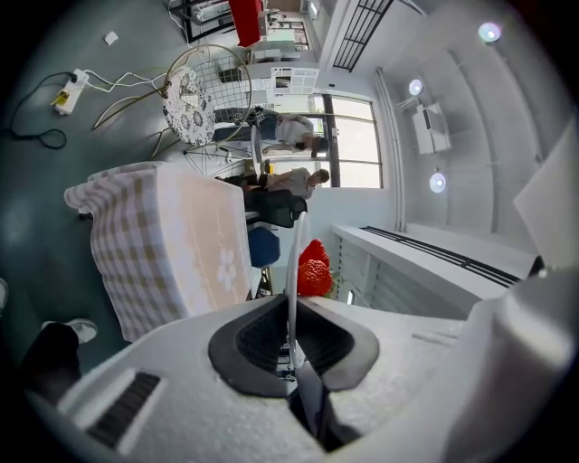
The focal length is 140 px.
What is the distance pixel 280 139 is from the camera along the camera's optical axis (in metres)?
1.30

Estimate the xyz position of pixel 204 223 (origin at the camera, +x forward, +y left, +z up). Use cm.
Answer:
(38.1, 26.6, 1.3)

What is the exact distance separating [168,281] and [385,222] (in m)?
5.37

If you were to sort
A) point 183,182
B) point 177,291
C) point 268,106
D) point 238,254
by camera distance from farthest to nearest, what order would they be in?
point 268,106 > point 238,254 > point 183,182 > point 177,291

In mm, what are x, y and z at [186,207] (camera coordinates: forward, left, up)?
(299, 264, 52)

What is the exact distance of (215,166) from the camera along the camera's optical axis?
177.6 cm

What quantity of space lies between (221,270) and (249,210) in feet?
3.34

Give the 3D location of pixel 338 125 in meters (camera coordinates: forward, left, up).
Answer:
(3.853, -1.660, 3.507)

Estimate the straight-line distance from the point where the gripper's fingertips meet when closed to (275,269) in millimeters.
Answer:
4263

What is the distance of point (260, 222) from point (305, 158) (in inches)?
130.03

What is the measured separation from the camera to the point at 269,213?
4.796ft

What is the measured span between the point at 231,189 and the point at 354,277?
365.1 cm

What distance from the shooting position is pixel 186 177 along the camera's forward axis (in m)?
0.29

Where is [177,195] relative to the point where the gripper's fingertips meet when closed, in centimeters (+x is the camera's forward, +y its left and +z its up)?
(15.2, 27.1, 12.9)

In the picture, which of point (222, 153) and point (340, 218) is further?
point (340, 218)

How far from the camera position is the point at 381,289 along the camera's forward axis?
2.20m

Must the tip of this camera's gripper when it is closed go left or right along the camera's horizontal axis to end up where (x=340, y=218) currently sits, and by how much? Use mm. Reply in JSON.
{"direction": "right", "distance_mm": 1558}

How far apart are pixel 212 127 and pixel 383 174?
5491 millimetres

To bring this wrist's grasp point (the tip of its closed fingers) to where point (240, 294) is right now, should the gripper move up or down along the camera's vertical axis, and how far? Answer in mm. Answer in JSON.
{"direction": "down", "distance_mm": 284}

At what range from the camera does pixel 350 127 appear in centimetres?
389.0

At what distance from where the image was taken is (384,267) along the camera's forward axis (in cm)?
214.9

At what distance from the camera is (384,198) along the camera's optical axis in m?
4.06

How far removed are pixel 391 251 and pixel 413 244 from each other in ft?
3.89

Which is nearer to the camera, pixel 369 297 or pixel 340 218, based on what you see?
pixel 369 297

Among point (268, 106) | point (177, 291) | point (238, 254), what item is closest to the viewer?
point (177, 291)

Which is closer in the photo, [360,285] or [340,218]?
[360,285]

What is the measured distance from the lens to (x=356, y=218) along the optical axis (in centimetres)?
410.5
